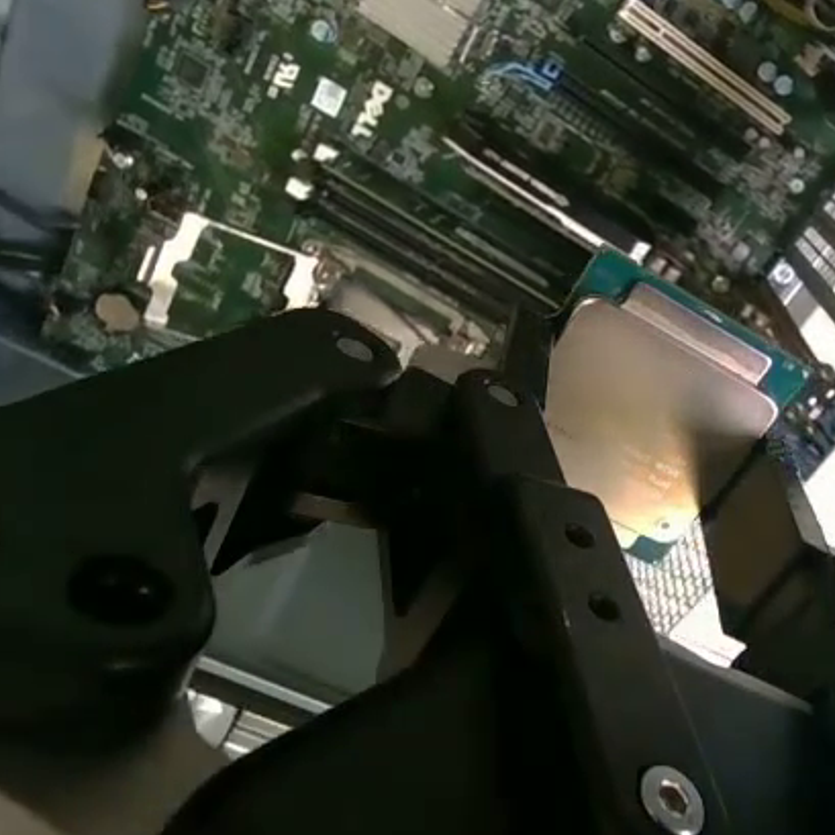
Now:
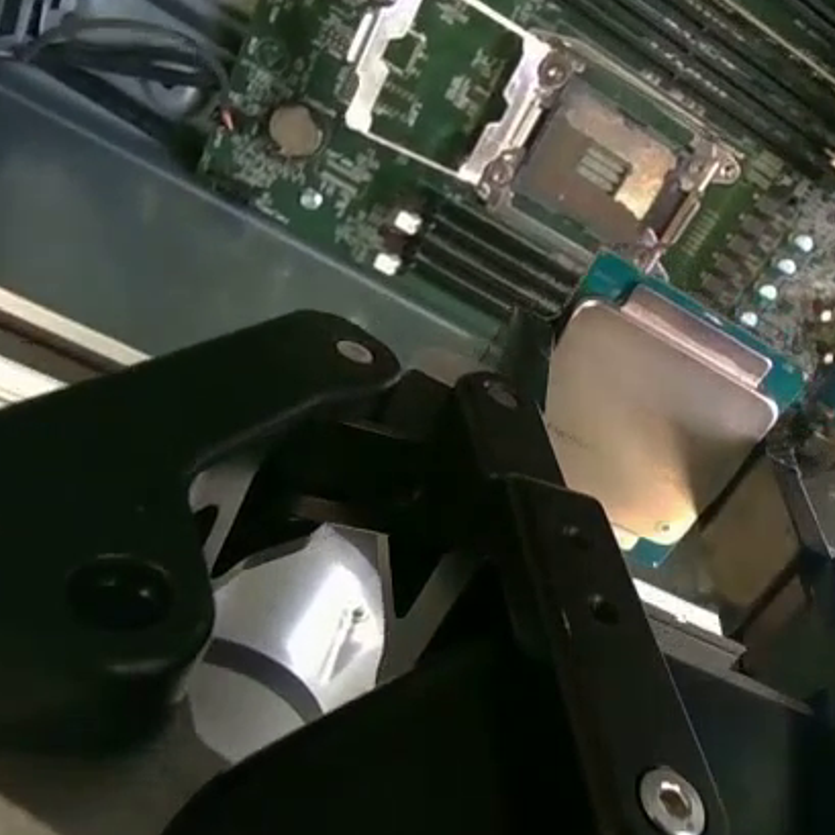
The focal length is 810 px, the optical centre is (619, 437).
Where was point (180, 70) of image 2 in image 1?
[27, 258]
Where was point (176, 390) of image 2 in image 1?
on the gripper
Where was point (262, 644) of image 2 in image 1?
hidden
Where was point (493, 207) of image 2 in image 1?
hidden
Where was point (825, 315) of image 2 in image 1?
hidden
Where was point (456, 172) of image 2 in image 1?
hidden
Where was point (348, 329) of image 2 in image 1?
on the gripper
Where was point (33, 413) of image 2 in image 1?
on the gripper
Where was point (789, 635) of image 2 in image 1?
on the gripper
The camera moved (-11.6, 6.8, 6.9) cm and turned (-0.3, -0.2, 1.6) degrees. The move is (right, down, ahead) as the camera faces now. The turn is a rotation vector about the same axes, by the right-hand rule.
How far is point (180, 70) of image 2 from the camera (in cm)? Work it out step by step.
In image 1: (27, 258)
Lens distortion: small
Without the rotation = (27, 258) rotated by (0.3, 0.2, -1.6) degrees = (26, 271)
Disparity in y = 271 - 70 = 201 px
Pixels from centre = 271 - 437 = -166 px
Depth = (focal length × move down - pixels from centre × move ahead) / disparity = (810 × 6.8 - (-166) × 6.9) / 201 = (5508 - (-1145.4)) / 201 = 6653.4 / 201 = 33.1 cm
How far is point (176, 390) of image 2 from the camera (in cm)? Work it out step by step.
In image 1: it moves with the camera, so can't triangulate
Depth ≈ 8.2 cm
